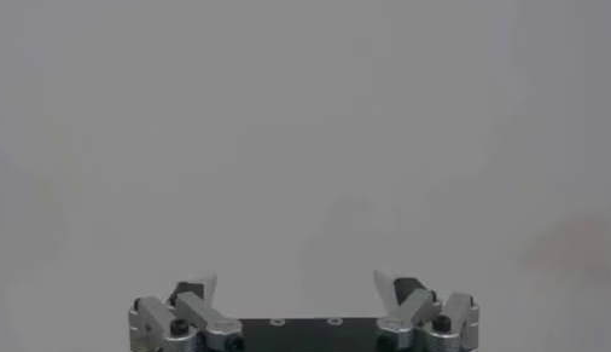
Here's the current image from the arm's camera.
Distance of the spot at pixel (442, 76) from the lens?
39.0 cm.

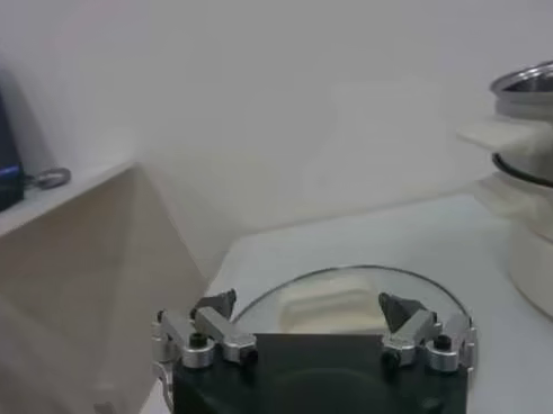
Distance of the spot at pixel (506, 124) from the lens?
30.1 cm.

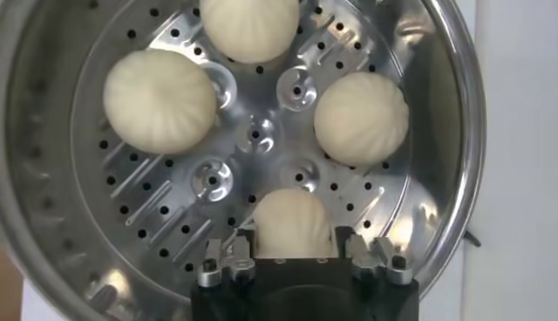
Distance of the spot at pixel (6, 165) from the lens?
15.6 cm.

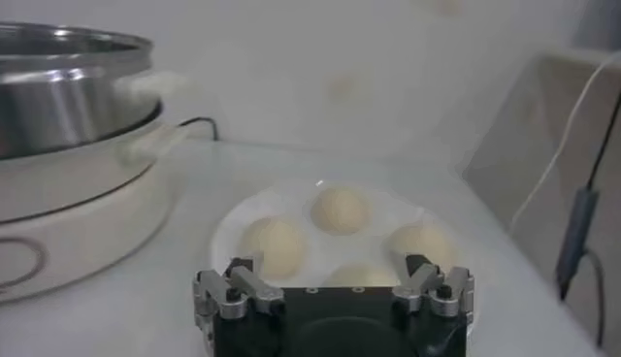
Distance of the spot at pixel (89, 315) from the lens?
32.2 cm.

